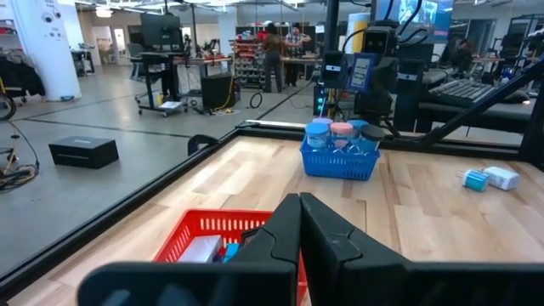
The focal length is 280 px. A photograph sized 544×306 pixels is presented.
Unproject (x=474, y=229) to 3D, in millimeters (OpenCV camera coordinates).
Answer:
(292, 107, 397)

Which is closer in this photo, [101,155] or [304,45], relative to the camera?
[101,155]

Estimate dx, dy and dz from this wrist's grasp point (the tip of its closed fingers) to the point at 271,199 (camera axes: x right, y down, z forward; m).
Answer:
(-0.015, 0.057, 0.367)

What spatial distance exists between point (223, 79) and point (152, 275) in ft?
15.176

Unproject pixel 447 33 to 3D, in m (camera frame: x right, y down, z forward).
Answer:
(0.821, -0.579, 1.292)

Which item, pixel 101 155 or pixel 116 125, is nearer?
pixel 101 155

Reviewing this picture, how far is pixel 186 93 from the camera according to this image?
4.878 m

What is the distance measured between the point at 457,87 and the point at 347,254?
3.908 ft

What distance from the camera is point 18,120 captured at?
156.89 inches

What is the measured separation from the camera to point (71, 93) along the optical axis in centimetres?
480.5

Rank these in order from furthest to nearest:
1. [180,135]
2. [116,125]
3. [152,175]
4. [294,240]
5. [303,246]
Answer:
[116,125]
[180,135]
[152,175]
[303,246]
[294,240]

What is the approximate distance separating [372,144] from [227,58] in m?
4.846

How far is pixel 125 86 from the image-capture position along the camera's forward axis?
5577 millimetres

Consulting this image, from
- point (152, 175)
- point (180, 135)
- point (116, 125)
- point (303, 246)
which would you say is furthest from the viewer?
point (116, 125)

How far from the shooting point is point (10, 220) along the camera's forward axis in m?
1.800

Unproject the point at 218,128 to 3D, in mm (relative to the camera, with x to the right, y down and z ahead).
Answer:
(-759, -359, 3706)

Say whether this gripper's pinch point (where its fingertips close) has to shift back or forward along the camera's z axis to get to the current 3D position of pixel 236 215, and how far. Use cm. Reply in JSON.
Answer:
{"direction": "forward", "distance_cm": 23.1}

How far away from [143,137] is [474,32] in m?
4.886

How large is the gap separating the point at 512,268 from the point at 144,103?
17.197 ft

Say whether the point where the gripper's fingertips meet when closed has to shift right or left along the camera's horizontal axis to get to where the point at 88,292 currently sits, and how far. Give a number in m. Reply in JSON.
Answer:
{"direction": "left", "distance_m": 0.034}

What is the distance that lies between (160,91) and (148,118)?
0.731m

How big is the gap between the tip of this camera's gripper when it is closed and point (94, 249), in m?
0.363

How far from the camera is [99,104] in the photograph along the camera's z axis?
193.99 inches

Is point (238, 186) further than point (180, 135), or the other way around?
point (180, 135)

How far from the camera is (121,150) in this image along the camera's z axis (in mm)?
2974

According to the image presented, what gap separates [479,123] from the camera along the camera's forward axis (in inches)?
33.20

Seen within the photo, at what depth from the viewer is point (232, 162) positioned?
0.622 metres
